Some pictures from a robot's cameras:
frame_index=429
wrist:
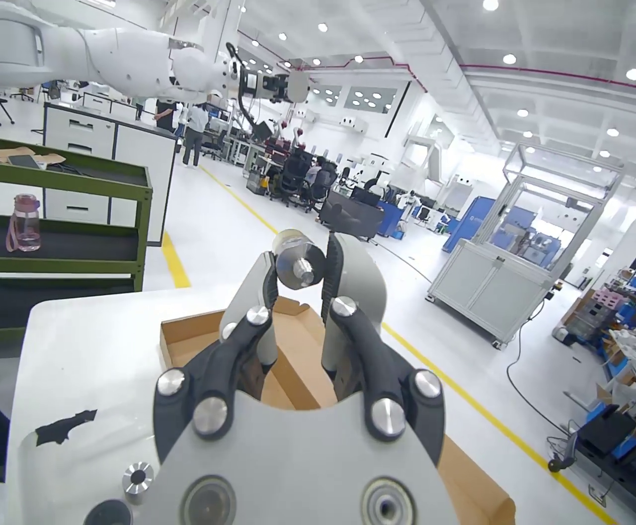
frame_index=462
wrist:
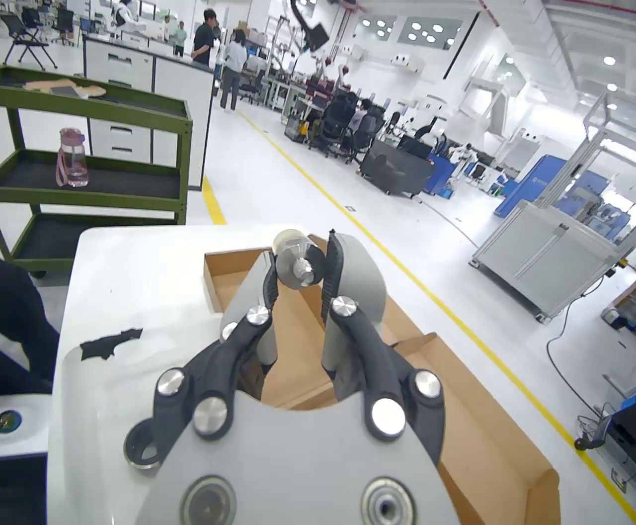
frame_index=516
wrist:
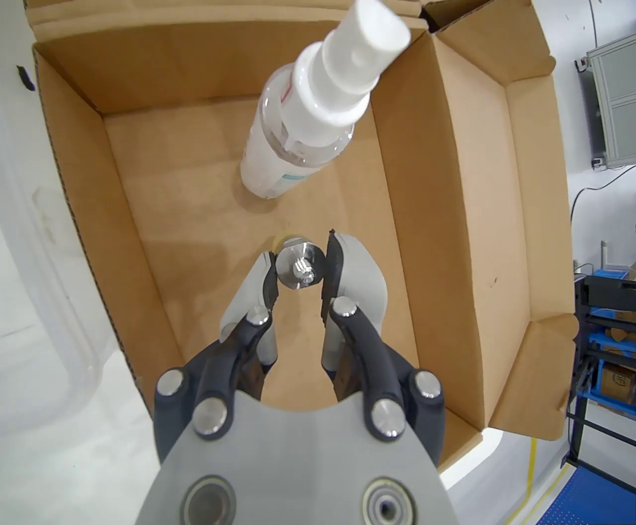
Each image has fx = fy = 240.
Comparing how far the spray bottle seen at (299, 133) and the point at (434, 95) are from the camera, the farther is the point at (434, 95).
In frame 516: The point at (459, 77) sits 16 cm from the camera.
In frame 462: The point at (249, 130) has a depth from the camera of 379 cm.
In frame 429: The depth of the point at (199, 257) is 197 cm.
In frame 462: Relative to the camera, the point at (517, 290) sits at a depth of 237 cm.
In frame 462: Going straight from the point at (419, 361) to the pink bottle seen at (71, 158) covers 132 cm.
